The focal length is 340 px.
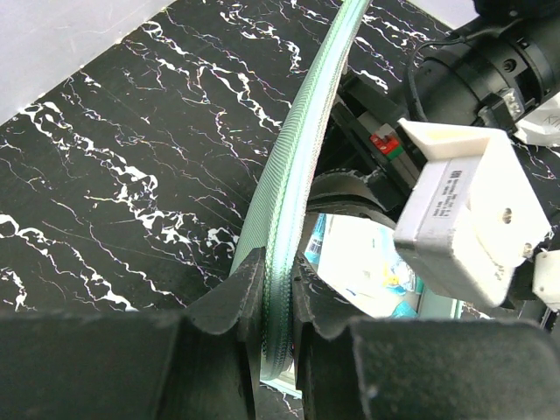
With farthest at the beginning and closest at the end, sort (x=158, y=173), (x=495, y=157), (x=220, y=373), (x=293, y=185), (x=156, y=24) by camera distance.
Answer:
(x=156, y=24) > (x=158, y=173) > (x=293, y=185) > (x=495, y=157) > (x=220, y=373)

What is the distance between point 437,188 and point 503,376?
91 mm

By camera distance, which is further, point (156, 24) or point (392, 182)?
point (156, 24)

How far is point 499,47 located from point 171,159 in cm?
39.7

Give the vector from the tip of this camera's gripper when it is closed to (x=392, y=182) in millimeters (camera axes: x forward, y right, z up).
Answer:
(9, 53, 34)

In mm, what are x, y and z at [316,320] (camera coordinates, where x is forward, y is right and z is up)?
(73, 8, -23)

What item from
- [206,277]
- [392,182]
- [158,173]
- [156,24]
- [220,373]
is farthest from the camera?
[156,24]

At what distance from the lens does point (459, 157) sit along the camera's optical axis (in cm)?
11.3

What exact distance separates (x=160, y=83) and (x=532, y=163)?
59.6 centimetres

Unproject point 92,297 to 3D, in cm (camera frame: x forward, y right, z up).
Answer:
(39.2, -21.9, -9.8)

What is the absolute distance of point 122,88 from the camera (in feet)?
1.614

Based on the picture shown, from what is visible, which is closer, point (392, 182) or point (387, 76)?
point (392, 182)

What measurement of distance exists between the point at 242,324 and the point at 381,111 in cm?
13.4

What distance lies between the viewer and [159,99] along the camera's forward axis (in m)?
0.494

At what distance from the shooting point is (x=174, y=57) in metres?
0.523

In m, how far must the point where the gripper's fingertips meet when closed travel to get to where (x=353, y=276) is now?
0.270

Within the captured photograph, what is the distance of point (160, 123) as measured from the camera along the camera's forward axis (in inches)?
18.93

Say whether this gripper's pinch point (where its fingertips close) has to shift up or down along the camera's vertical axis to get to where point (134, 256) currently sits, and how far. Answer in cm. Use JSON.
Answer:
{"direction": "down", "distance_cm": 3.4}

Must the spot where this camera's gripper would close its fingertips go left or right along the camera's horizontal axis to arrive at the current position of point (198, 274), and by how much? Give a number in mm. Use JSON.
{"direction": "left", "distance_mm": 100}

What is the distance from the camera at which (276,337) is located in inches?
4.59

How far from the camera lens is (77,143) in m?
0.454

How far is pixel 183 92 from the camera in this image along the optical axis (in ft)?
1.652

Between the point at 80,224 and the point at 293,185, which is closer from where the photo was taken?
the point at 293,185

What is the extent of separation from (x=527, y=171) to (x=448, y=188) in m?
0.548

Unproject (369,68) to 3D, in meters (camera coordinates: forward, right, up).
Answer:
(0.567, 0.148, 0.242)

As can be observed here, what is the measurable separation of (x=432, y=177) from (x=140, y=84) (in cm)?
49.4

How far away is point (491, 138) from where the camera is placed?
104mm
